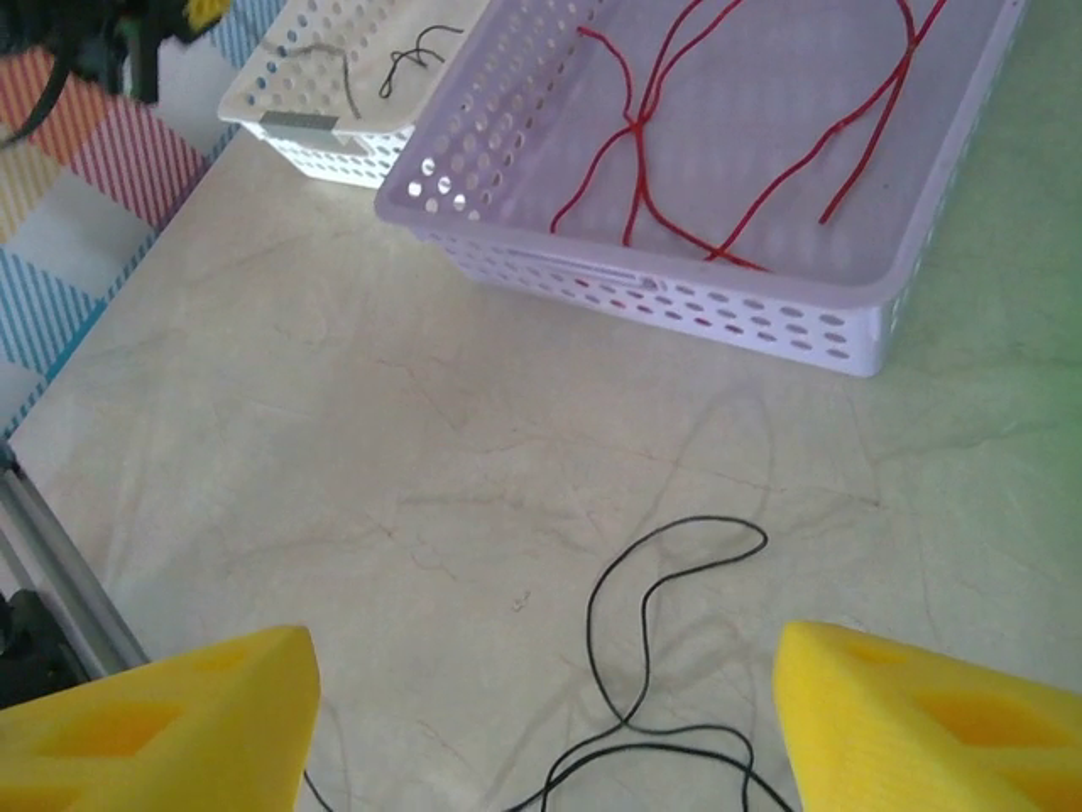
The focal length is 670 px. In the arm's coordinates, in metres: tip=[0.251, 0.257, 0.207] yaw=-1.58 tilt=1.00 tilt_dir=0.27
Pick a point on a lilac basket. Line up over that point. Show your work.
Lilac basket: at (513, 127)
Spot straight below the gripper: (751, 719)
Gap right in the image ≈ -0.083 m
Gap up in the image ≈ 0.324 m
Image right, in the arm's axes = (cos(yaw), sin(yaw)) = (cos(-1.58), sin(-1.58)) = (-0.009, -1.000)
Image up, in the arm's axes = (-sin(yaw), cos(yaw)) = (1.000, -0.009)
Move = gap right × image right + gap up × image up = -0.083 × (-0.009, -1.000) + 0.324 × (1.000, -0.009) = (0.325, 0.080) m
New position = tip + move = (0.251, 0.257) + (0.325, 0.080) = (0.576, 0.337) m
Length of the move = √(0.325² + 0.080²) = 0.335 m
Lined up before the move (within 0.02 m)? 0.335 ≥ 0.02, so no
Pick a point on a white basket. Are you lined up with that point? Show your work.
White basket: at (350, 153)
Spot straight below the gripper: (751, 719)
Gap right in the image ≈ -0.188 m
Gap up in the image ≈ 0.331 m
Image right, in the arm's axes = (cos(yaw), sin(yaw)) = (cos(-1.58), sin(-1.58)) = (-0.009, -1.000)
Image up, in the arm's axes = (-sin(yaw), cos(yaw)) = (1.000, -0.009)
Move = gap right × image right + gap up × image up = -0.188 × (-0.009, -1.000) + 0.331 × (1.000, -0.009) = (0.333, 0.185) m
New position = tip + move = (0.251, 0.257) + (0.333, 0.185) = (0.584, 0.442) m
Length of the move = √(0.333² + 0.185²) = 0.381 m
Lined up (within 0.02 m)? 0.381 ≥ 0.02, so no
